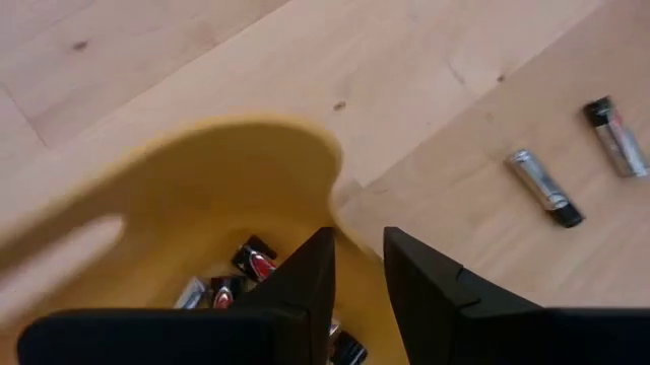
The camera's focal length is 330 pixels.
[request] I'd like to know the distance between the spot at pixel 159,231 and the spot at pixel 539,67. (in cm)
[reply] Approximately 19.5 centimeters.
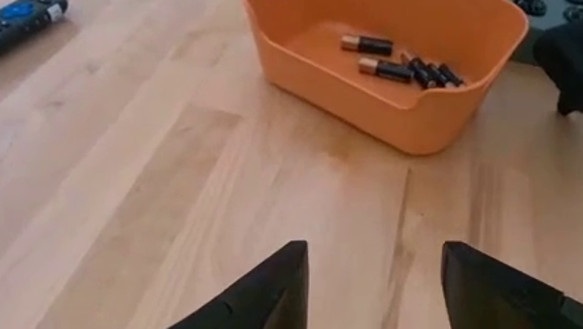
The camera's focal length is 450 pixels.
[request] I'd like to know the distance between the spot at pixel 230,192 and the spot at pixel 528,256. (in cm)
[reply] Approximately 21.6 centimeters.
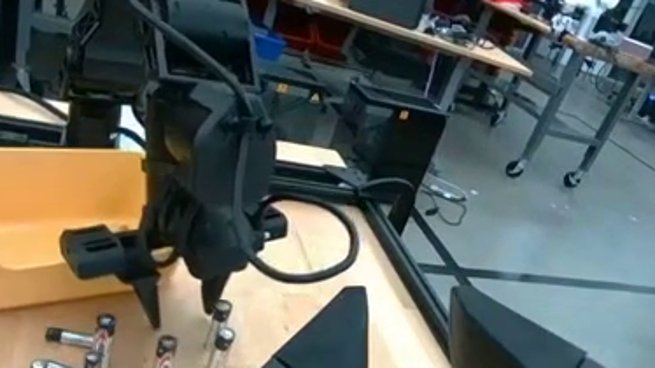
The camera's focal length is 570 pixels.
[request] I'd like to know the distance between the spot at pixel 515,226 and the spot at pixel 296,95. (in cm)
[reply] Approximately 146.1 centimeters.
